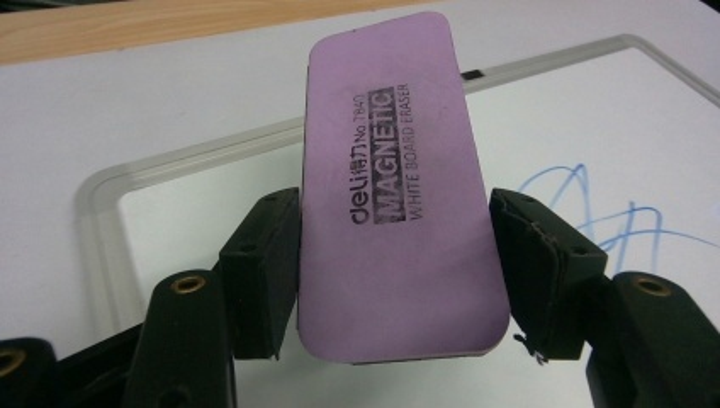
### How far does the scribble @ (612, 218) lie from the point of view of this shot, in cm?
around 21.5 centimetres

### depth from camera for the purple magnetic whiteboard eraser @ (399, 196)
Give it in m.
around 0.098 metres

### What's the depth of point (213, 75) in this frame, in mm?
around 247 millimetres

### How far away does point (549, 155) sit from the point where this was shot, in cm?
around 23.6 centimetres

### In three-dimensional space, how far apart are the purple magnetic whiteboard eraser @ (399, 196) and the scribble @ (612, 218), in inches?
around 7.1 inches

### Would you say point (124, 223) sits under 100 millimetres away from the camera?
nope

